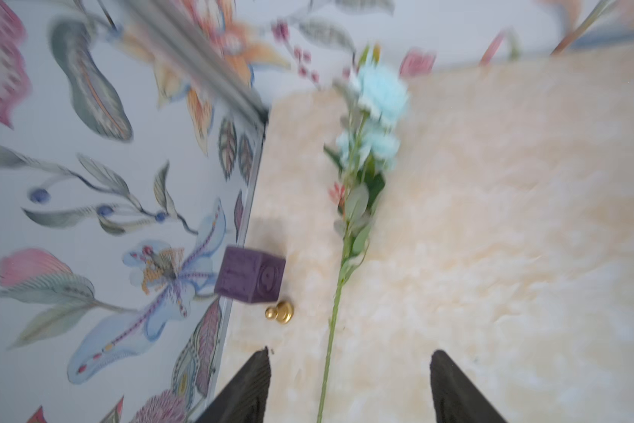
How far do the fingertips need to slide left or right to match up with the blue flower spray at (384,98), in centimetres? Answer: Right by 3.3 centimetres.
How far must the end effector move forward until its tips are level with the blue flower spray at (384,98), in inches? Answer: 8.4 inches.
